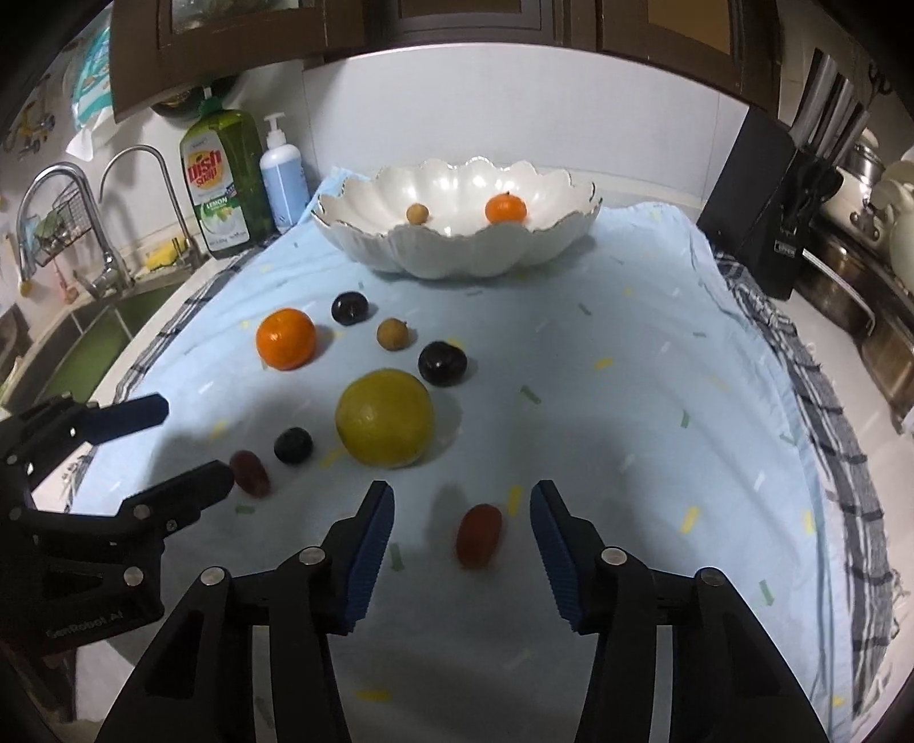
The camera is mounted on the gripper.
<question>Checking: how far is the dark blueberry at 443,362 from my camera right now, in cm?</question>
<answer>20.0 centimetres</answer>
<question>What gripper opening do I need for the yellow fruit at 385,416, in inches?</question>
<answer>1.8 inches</answer>
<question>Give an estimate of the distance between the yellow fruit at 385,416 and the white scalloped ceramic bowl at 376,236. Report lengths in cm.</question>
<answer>15.2 centimetres</answer>
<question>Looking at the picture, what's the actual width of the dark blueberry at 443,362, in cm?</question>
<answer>2.8 centimetres</answer>
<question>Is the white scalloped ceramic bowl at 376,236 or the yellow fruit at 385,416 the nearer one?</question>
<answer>the yellow fruit</answer>
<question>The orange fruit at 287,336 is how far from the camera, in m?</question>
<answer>0.212 metres</answer>
